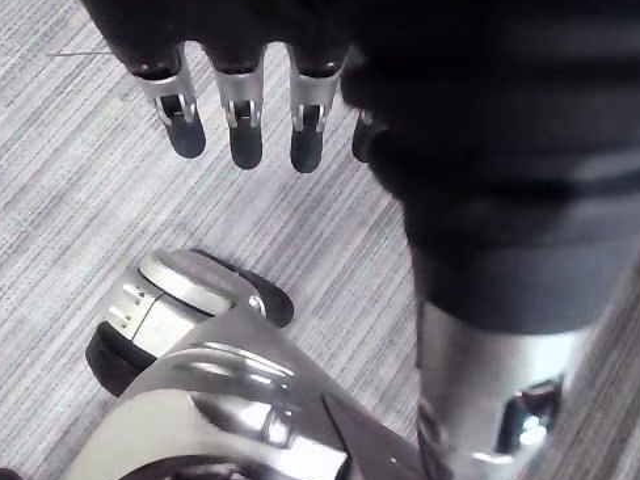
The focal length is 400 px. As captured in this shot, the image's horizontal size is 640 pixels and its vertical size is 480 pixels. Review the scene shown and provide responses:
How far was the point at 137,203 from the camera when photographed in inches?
21.48

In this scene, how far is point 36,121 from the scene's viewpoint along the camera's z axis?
519 mm

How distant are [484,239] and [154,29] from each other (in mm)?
85

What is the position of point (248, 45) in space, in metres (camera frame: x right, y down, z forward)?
(-0.018, -0.048, 0.099)

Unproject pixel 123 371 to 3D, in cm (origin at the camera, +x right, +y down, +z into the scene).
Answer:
(-15.9, 10.7, 30.8)

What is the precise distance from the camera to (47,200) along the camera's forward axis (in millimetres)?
515

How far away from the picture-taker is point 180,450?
0.130 meters

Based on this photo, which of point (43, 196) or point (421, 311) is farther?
point (43, 196)

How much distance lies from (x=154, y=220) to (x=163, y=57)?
484mm

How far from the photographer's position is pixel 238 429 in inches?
5.41

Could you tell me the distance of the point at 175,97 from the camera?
13.7 cm

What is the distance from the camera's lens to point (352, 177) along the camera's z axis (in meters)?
0.631

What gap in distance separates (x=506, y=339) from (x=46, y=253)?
58.9cm

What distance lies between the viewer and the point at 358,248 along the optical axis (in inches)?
24.50

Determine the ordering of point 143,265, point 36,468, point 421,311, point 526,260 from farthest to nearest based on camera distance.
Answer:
point 36,468
point 143,265
point 421,311
point 526,260

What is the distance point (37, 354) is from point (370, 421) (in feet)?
1.676

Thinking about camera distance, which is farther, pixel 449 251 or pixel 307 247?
pixel 307 247

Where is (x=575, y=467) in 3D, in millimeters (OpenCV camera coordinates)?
(431, 386, 688)

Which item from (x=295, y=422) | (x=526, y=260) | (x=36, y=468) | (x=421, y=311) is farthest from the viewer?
(x=36, y=468)

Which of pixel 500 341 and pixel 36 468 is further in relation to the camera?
pixel 36 468

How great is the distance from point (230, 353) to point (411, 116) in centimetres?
17.1

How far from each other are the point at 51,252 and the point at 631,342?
3.140ft

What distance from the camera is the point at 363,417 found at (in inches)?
6.96
